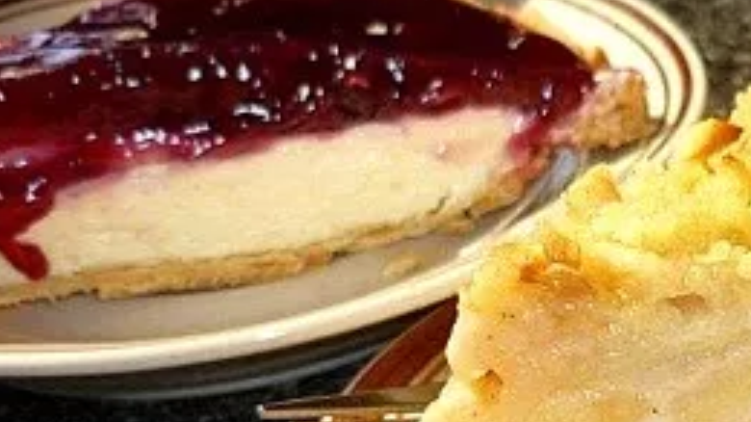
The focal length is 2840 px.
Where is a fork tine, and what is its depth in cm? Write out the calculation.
Pixel: (353, 406)
Edges: (258, 411), (434, 397)
Apparent span = sqrt((434 - 258)^2 + (411 - 397)^2) = 177 px
Physical span ≈ 2.4 cm
Distance = focal length * physical span / apparent span = 2840 * 2.4 / 177 = 38.5 cm
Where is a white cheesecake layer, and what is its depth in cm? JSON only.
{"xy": [200, 212], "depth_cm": 45.6}
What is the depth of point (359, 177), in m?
0.46
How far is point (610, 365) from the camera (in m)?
0.36
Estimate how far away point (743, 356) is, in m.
0.37
